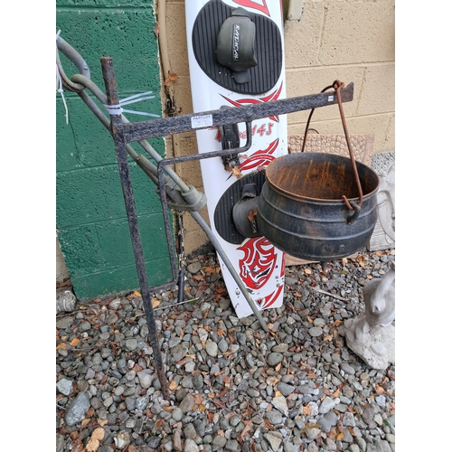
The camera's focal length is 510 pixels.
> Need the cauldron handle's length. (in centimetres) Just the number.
34
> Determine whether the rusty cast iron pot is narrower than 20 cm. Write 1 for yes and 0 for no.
0
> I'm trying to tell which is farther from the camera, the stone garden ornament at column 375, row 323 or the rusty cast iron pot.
stone garden ornament
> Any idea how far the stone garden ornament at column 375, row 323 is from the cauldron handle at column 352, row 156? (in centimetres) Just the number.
65
